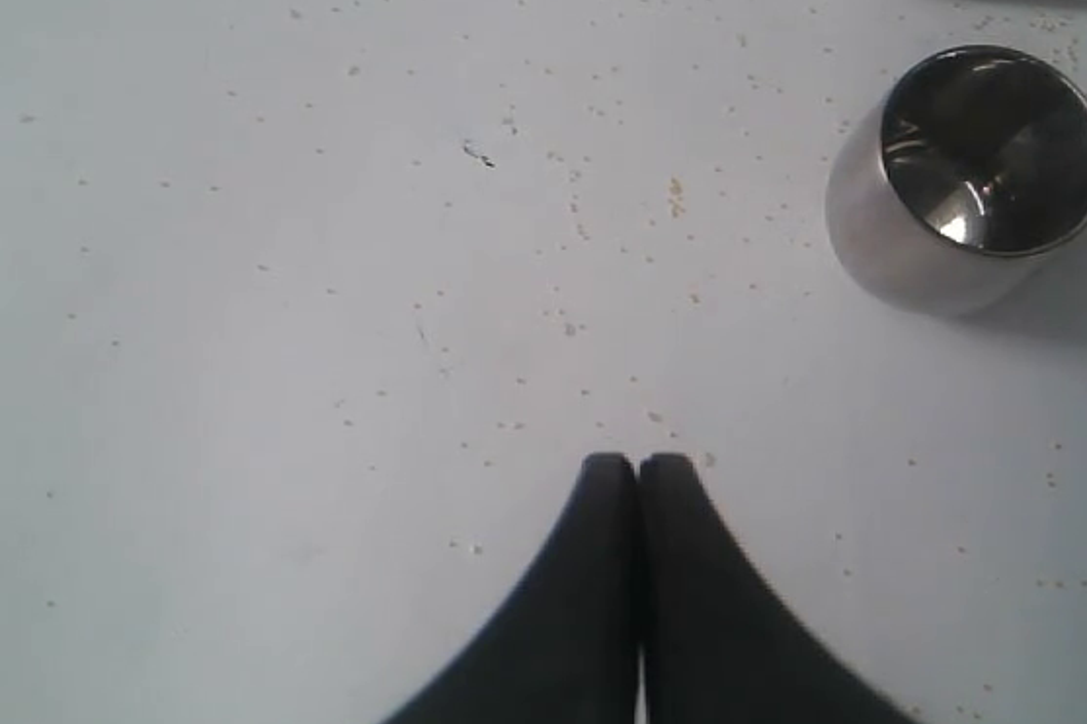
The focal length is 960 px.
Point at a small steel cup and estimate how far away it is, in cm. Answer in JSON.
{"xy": [972, 174], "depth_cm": 33.6}
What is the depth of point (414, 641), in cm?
29.8
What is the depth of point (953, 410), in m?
0.326
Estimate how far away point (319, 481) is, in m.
0.312
